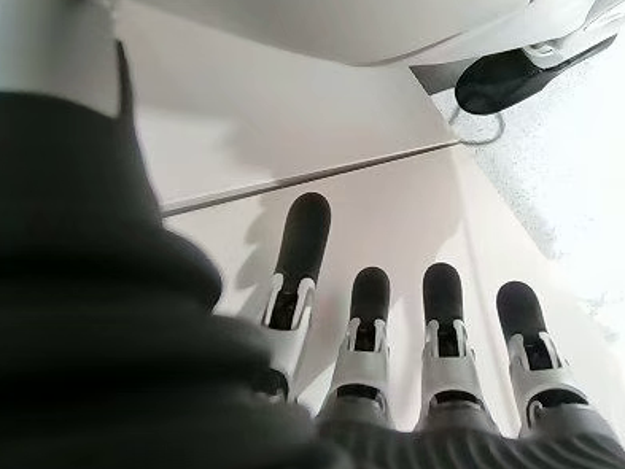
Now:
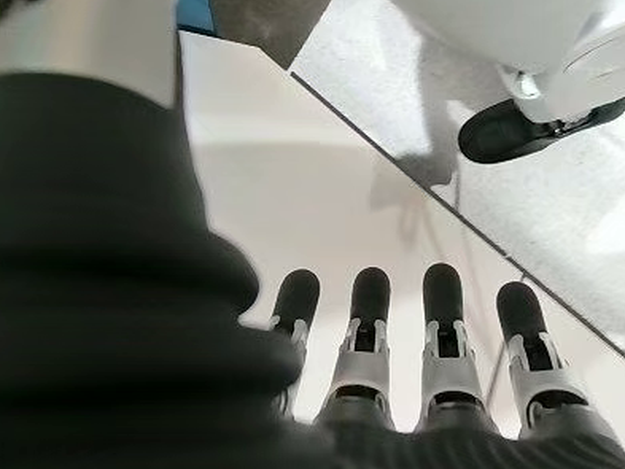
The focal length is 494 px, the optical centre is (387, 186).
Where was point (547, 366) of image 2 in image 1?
on the gripper
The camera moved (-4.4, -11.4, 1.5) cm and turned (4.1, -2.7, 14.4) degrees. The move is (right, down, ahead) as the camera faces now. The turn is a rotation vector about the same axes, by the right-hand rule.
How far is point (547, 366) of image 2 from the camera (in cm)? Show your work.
Same point in image 1: it moves with the camera, so can't triangulate
Estimated depth ≈ 10.4 cm
